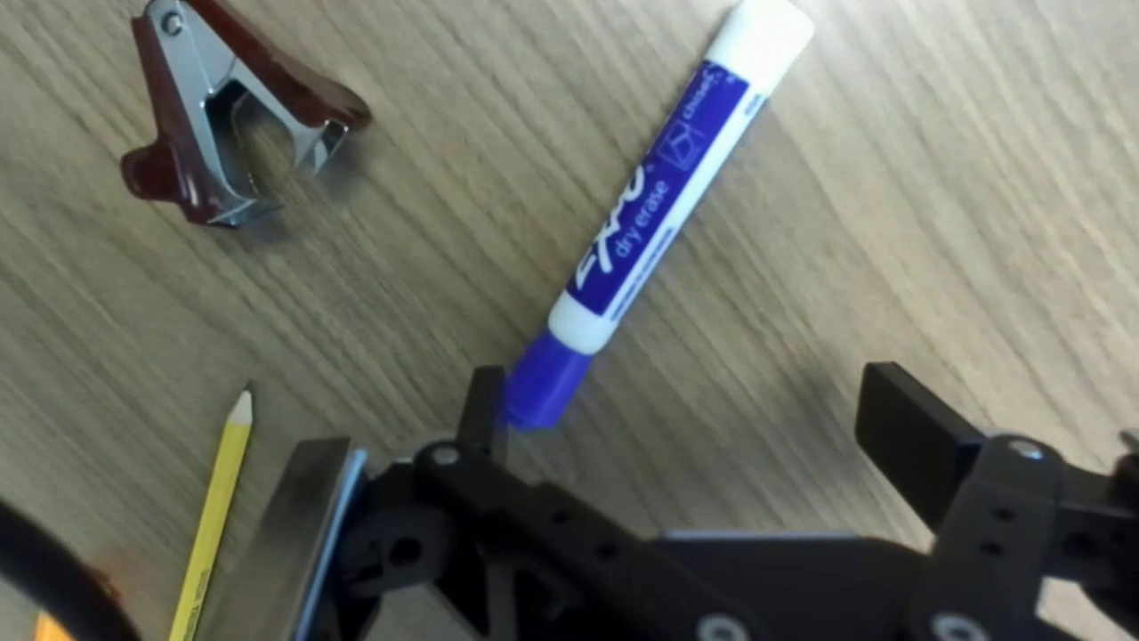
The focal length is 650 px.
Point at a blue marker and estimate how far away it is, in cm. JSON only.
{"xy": [769, 29], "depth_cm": 15.2}
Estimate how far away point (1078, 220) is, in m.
0.170
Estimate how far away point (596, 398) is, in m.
0.195
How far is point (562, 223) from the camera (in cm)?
18.2
